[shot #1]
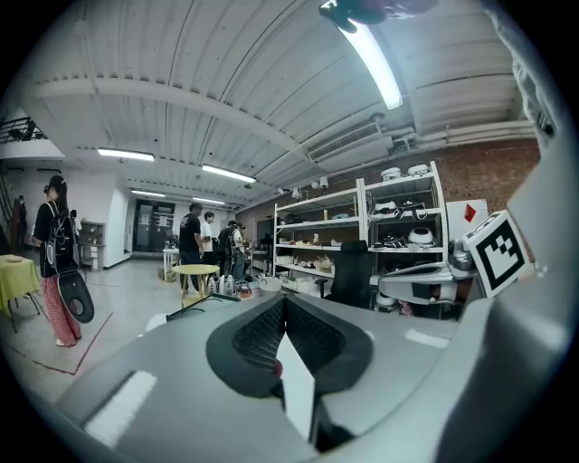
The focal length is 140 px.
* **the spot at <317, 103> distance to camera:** 1.42 m
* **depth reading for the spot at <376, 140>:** 1.62 m
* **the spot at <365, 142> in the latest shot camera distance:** 1.75 m
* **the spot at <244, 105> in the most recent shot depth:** 1.45 m
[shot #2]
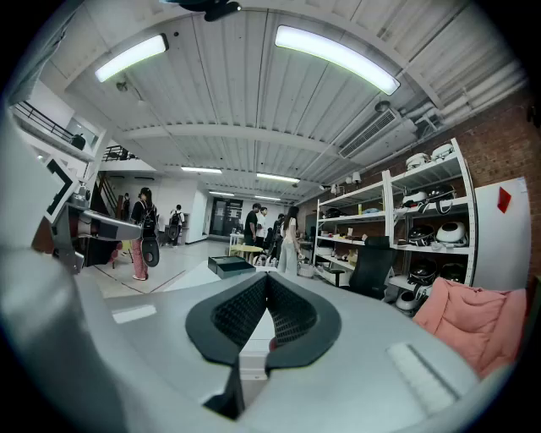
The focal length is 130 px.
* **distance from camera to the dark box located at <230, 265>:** 0.83 m
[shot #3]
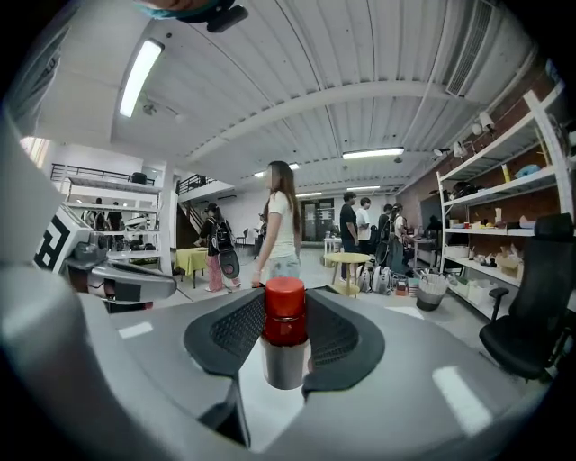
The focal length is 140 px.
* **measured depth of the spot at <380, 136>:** 2.16 m
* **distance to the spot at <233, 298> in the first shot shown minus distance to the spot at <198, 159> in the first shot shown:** -2.15 m
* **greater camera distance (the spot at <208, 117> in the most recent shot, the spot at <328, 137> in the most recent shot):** the spot at <328, 137> in the most recent shot
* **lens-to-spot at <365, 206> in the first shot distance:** 1.70 m
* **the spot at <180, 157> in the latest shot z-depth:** 2.72 m
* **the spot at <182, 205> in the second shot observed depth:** 4.70 m
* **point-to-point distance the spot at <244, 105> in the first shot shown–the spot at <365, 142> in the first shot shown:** 1.86 m
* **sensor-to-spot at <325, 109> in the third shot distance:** 1.70 m
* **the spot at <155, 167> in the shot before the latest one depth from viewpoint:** 3.60 m
